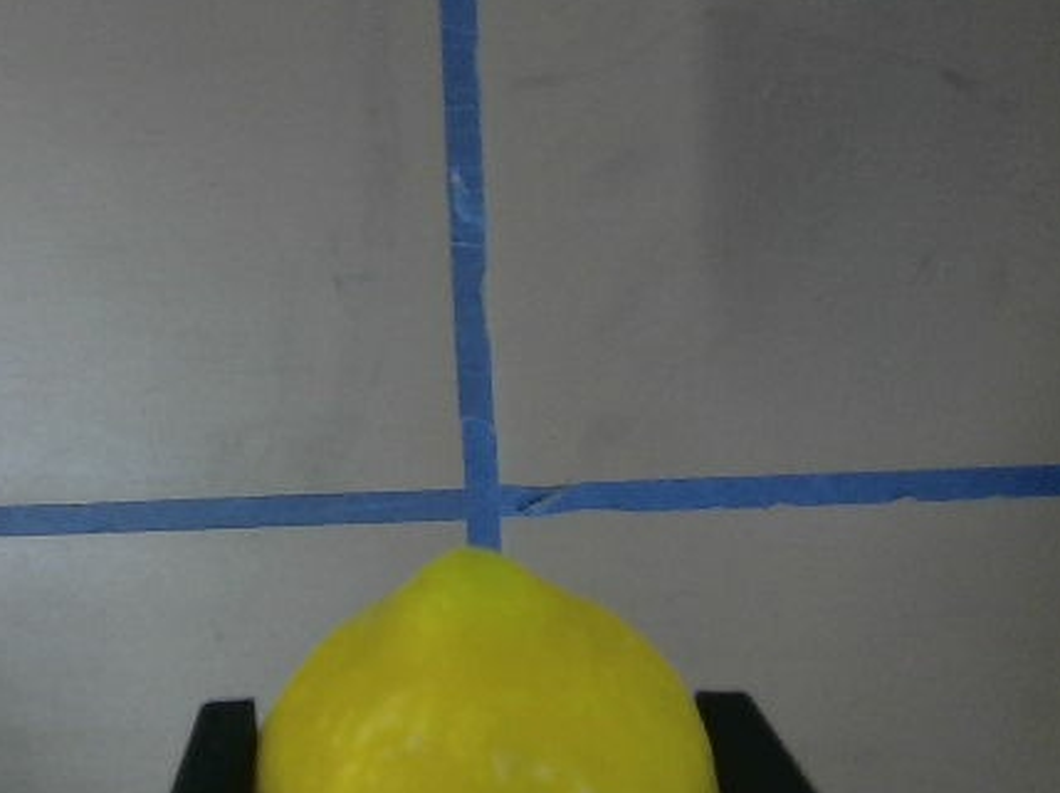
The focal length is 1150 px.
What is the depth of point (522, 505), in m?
0.334
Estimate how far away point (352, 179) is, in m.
0.310
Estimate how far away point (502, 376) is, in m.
0.324
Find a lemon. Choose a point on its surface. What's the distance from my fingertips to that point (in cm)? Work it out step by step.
Where the fingertips would meet: pixel (472, 754), depth: about 16.0 cm
Lemon: pixel (485, 762), depth: about 11.8 cm
Forward = object depth - fingertip depth = 11.8 - 16.0 = -4.2 cm
Right of the fingertips: about -0.2 cm
Down from the fingertips: about -1.4 cm
Straight-line distance = sqrt(forward^2 + right^2 + down^2) = sqrt((-4.2)^2 + (-0.2)^2 + (-1.4)^2) = 4.4 cm
